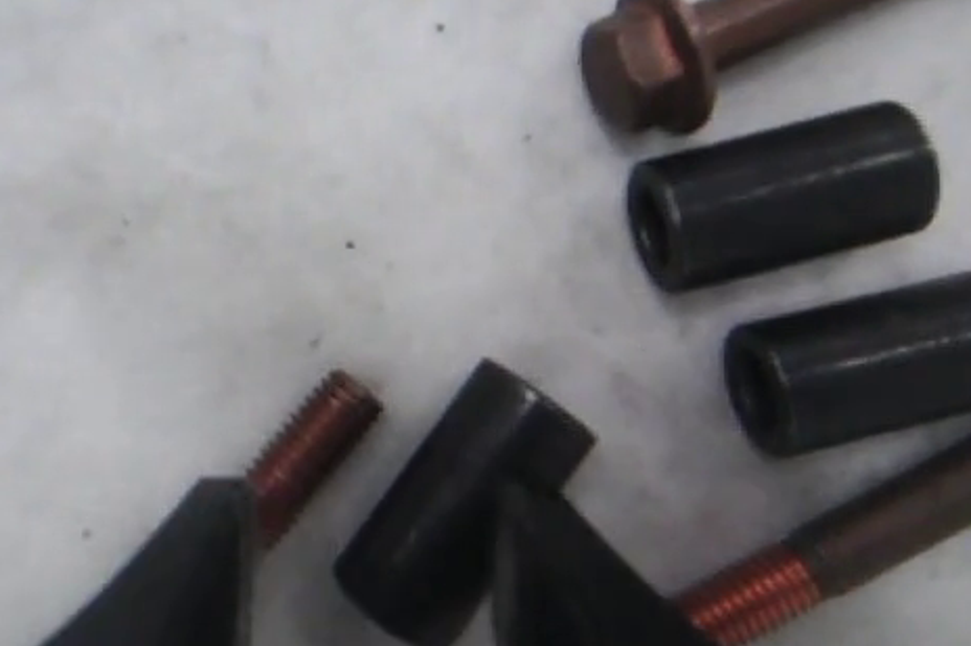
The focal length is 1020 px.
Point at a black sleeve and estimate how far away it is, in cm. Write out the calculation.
Location: (455, 506)
Endpoints: (379, 623), (542, 393)
Apparent size = √((542 - 379)² + (623 - 393)²) = 282 px
True size ≈ 3.5 cm
Distance = focal length · true size / apparent size = 1020 · 3.5 / 282 = 12.7 cm
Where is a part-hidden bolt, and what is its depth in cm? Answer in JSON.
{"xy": [902, 515], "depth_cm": 13.5}
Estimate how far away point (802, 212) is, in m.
0.129
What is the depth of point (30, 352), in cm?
13.6
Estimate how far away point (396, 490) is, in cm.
13.4
